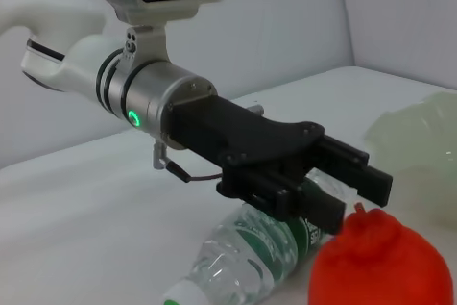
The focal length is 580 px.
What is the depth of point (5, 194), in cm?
74.9
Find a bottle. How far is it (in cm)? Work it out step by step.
Pixel: (252, 251)
Endpoints: (206, 240), (263, 298)
Span in pixels = sqrt((263 - 206)^2 + (298 - 240)^2) = 81 px
Actual span ≈ 5.5 cm
Depth = focal length * actual span / span in pixels = 580 * 5.5 / 81 = 39.4 cm
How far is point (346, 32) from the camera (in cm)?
100.6
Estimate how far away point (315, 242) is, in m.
0.440
